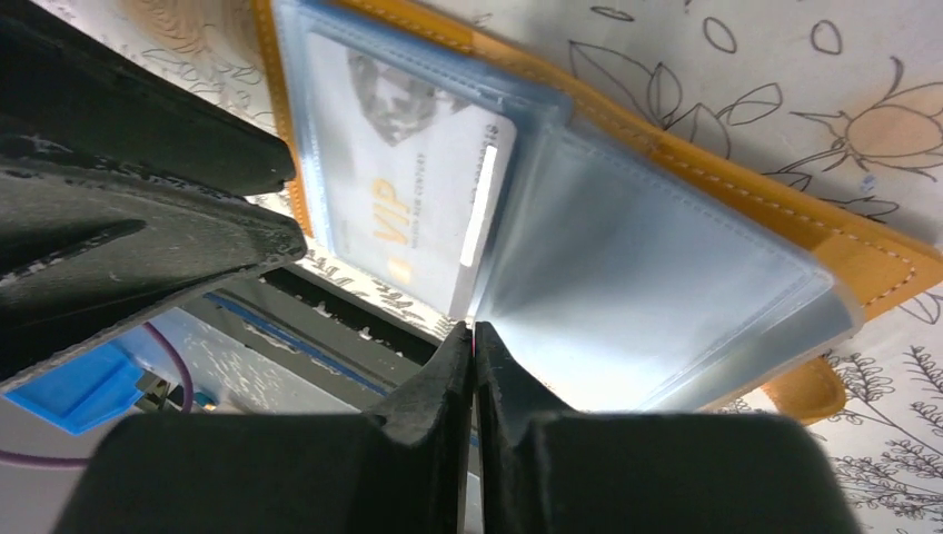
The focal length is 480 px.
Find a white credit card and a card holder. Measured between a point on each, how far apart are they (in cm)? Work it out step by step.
White credit card: at (414, 147), depth ≈ 12.0 cm
Card holder: at (623, 273), depth ≈ 11.6 cm
Offset in the image plane ≈ 6.0 cm
Depth offset = 12.0 − 11.6 = 0.4 cm
Total distance = √(offset in the image plane² + depth offset²) = √(6.0² + 0.4²) = 6.0 cm
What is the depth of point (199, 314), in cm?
34.9
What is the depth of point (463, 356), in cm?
11.9
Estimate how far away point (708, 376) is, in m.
0.12
